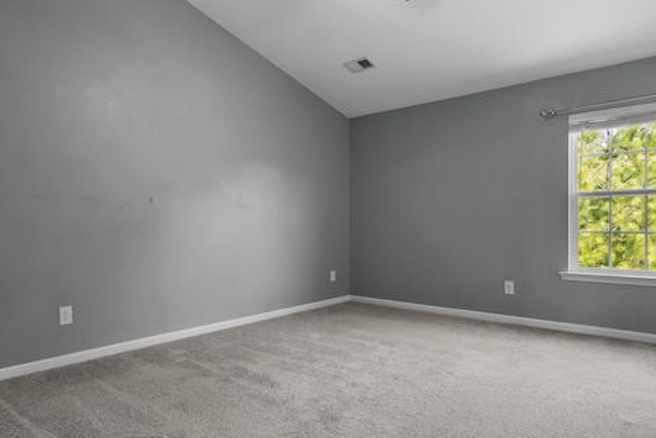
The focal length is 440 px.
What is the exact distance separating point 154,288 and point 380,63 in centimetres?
306

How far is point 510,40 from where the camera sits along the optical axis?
3.88m

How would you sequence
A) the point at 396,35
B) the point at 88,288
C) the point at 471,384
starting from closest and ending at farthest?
the point at 471,384 → the point at 88,288 → the point at 396,35

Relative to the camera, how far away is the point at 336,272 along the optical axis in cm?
563

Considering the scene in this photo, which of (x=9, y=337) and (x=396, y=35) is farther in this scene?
(x=396, y=35)

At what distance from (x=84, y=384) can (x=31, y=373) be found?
53cm

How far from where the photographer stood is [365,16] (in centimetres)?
387

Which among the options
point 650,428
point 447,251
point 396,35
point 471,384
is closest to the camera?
point 650,428

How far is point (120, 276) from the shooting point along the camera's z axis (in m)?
3.48

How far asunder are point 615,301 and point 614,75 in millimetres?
1988

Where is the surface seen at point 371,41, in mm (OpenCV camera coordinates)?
(404, -1664, 4211)

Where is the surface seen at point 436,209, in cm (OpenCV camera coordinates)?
(121, -10, 505)

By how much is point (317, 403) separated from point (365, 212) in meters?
3.44

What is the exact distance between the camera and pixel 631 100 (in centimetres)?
390

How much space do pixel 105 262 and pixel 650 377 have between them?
394cm

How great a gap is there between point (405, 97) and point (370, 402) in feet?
11.8

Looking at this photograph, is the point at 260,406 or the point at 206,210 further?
the point at 206,210

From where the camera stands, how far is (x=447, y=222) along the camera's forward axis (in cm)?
495

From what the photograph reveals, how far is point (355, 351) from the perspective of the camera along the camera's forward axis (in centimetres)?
351

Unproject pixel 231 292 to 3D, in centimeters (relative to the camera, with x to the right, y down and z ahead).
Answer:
(-96, 73, 433)

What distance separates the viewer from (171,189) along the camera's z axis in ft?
12.6

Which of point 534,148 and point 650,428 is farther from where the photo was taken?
point 534,148

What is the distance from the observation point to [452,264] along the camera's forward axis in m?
4.91
